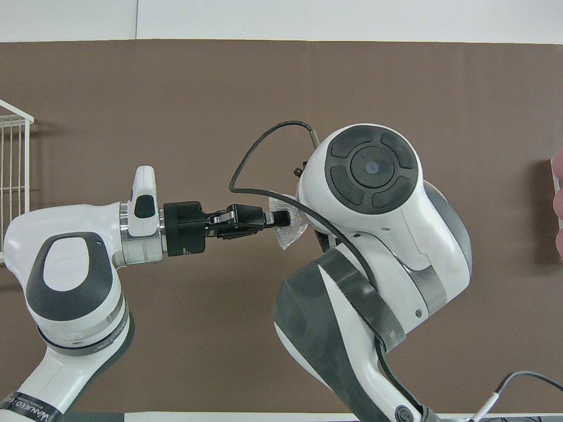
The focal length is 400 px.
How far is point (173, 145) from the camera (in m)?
0.879
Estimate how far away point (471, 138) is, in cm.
87.8
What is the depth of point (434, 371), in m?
0.819
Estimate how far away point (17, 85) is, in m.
0.886
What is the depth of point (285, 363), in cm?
82.0
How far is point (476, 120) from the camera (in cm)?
88.3
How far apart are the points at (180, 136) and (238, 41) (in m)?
0.248
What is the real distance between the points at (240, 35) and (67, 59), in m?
0.387
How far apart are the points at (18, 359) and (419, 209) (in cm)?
89.6
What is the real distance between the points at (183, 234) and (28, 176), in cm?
53.2
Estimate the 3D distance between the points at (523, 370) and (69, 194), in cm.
101.0
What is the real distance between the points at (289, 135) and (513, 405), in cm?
72.4
